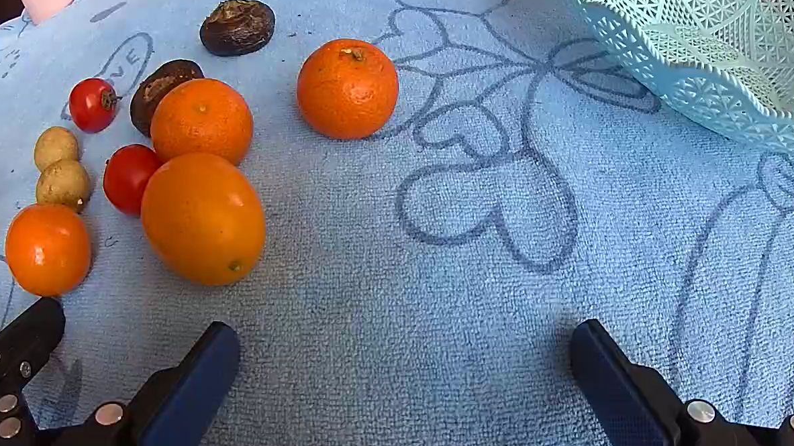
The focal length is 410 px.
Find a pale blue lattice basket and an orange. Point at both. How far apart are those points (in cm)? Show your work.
Pale blue lattice basket: at (731, 45), depth ≈ 19.2 cm
Orange: at (347, 85), depth ≈ 13.6 cm
Offset in the image plane ≈ 24.9 cm
Depth offset = 19.2 − 13.6 = 5.6 cm
Distance = √(offset in the image plane² + depth offset²) = √(24.9² + 5.6²) = 25.5 cm
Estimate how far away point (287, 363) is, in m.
0.107
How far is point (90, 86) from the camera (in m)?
0.159
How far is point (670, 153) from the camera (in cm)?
14.9
